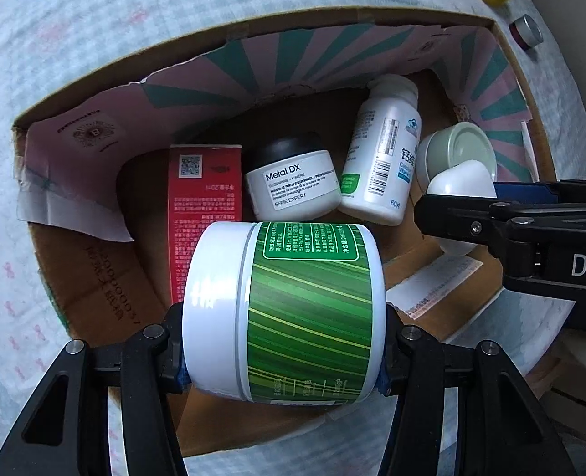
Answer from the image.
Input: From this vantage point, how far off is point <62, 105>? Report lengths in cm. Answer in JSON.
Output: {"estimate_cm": 7.5}
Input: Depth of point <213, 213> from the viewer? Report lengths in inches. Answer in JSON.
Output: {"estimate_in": 5.6}
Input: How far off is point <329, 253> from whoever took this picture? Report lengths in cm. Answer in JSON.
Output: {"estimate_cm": 7.4}
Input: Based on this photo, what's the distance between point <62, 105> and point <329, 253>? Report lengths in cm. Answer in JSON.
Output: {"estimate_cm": 11.7}
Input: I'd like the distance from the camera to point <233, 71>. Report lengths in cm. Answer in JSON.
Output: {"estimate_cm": 11.3}
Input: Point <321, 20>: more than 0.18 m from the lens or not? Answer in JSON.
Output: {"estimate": false}
